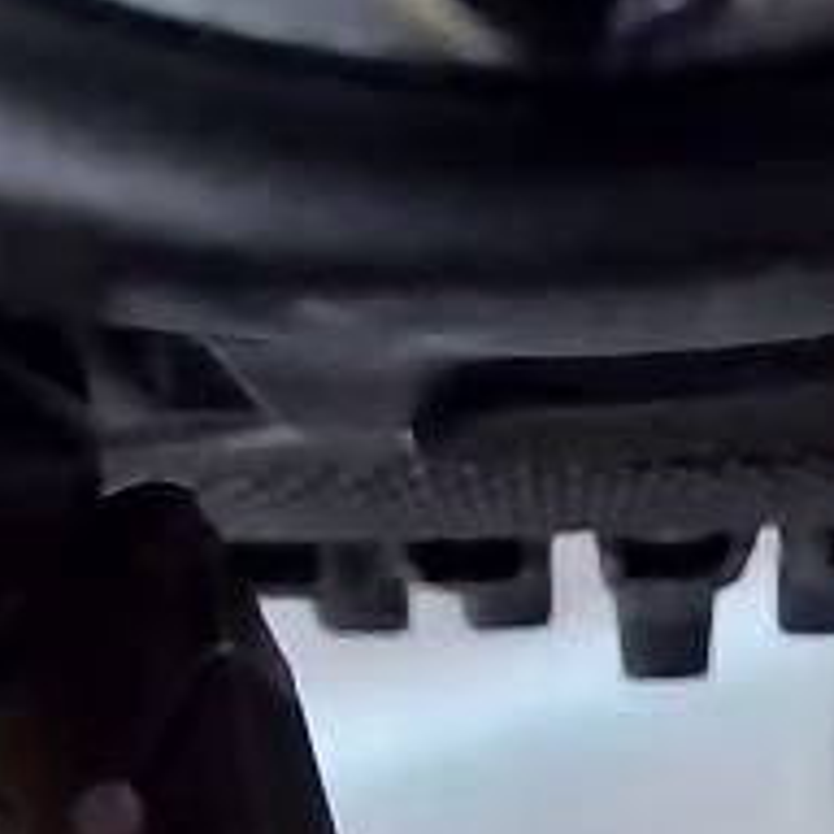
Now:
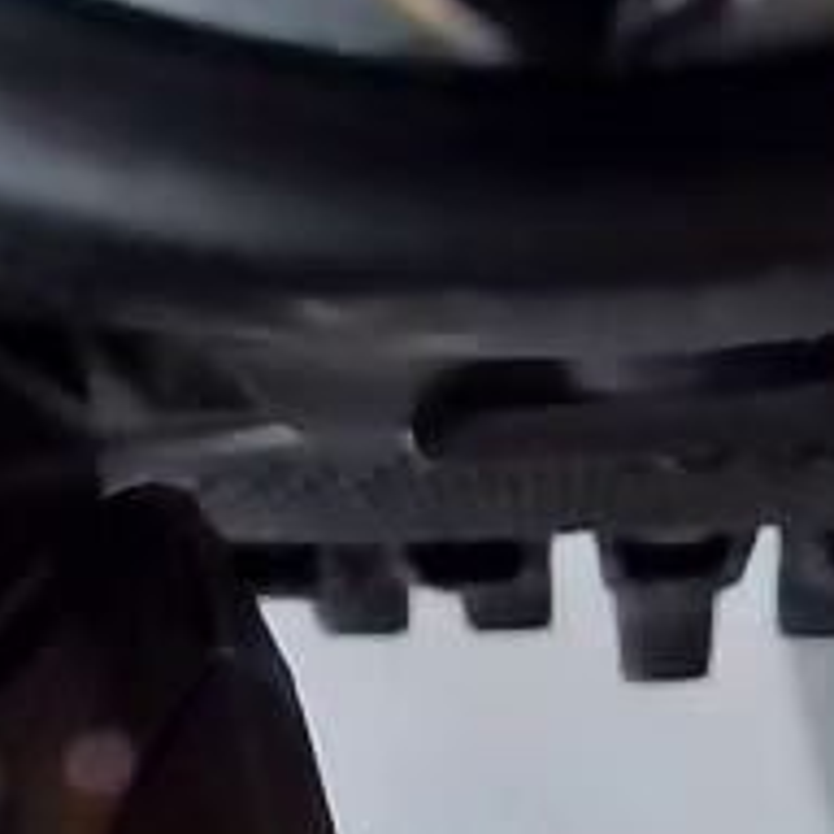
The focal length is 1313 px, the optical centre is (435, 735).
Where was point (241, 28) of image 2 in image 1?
on the gripper
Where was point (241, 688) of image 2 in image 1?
on the gripper
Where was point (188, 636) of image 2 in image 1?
on the gripper
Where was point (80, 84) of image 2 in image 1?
on the gripper
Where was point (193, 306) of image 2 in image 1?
on the gripper
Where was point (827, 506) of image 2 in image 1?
on the gripper
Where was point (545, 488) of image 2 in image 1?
on the gripper
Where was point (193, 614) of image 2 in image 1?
on the gripper
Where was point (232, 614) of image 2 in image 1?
on the gripper
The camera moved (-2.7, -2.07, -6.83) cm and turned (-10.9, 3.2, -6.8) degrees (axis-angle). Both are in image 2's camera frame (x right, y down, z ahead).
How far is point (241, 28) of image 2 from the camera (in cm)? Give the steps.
Match in image 1: it moves with the camera, so can't triangulate
Depth ≈ 6.7 cm
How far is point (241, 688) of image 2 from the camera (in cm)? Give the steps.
Match in image 1: it moves with the camera, so can't triangulate
Depth ≈ 6.7 cm
